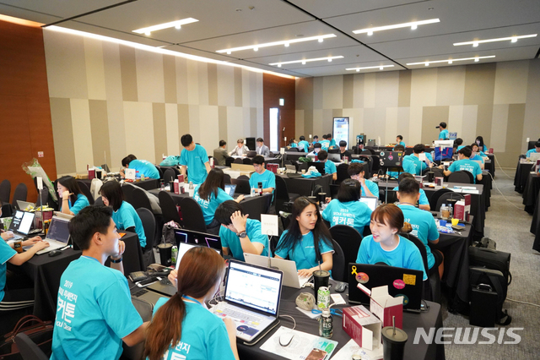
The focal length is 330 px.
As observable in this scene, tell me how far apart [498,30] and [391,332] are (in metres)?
8.38

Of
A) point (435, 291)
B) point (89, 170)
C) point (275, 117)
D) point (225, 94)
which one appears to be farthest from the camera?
point (275, 117)

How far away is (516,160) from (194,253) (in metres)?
14.7

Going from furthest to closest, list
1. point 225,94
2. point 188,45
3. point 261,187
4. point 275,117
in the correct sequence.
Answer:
1. point 275,117
2. point 225,94
3. point 188,45
4. point 261,187

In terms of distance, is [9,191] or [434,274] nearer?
[434,274]

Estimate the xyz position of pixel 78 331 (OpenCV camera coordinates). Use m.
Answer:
(-0.97, 0.76, 1.69)

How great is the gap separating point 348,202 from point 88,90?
23.8 ft

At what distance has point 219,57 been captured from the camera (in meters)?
10.3

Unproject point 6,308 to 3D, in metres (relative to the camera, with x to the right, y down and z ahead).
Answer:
(-2.22, 1.07, 2.81)

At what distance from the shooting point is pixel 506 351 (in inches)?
109

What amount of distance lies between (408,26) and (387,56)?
3.68 metres

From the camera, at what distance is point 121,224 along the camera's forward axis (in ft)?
11.7

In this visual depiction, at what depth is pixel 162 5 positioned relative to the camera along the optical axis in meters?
5.45

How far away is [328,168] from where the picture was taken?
25.5ft

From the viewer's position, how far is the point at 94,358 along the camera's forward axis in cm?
172

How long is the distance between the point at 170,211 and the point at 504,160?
1318 centimetres

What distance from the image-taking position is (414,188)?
10.7ft

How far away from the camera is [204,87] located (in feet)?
36.7

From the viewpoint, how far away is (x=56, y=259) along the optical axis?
298 cm

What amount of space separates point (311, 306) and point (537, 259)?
4.28 metres

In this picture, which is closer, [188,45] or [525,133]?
[188,45]

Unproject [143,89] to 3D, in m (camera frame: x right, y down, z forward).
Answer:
(-3.54, -2.54, 9.37)

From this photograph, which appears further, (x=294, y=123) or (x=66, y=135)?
(x=294, y=123)
